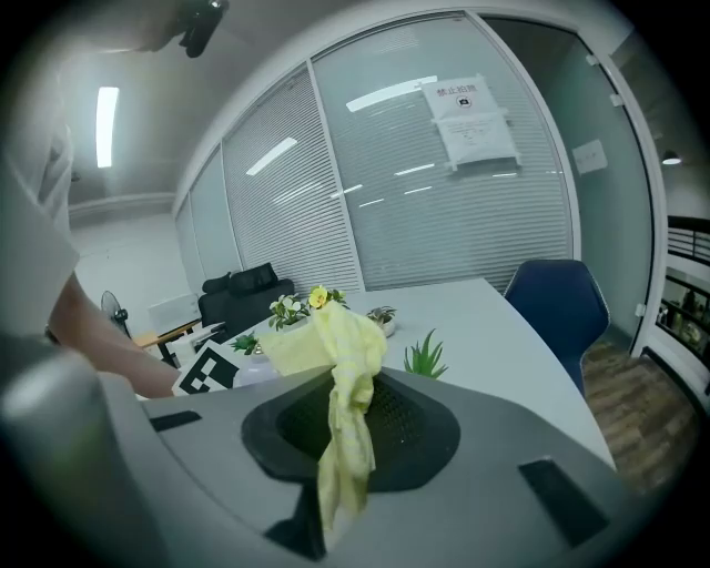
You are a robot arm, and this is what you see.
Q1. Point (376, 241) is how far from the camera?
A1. Approximately 0.827 meters.

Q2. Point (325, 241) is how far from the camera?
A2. Approximately 0.939 meters.

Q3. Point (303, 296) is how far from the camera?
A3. Approximately 1.125 meters.

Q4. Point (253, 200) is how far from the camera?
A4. Approximately 1.104 meters.

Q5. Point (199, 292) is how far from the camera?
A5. Approximately 2.084 meters.

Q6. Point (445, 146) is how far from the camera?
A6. Approximately 0.566 meters.

